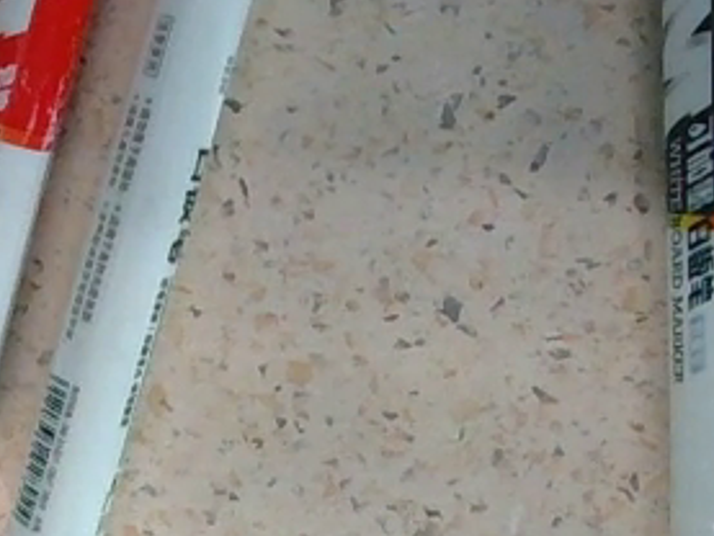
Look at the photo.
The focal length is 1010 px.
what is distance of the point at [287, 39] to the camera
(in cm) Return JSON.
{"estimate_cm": 16.1}

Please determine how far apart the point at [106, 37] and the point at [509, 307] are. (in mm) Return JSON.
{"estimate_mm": 79}

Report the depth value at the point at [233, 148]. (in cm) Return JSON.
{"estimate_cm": 16.4}

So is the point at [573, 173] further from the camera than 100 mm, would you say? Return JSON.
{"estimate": true}

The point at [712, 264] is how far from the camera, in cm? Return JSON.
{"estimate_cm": 15.2}

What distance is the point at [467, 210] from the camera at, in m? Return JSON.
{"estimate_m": 0.166}

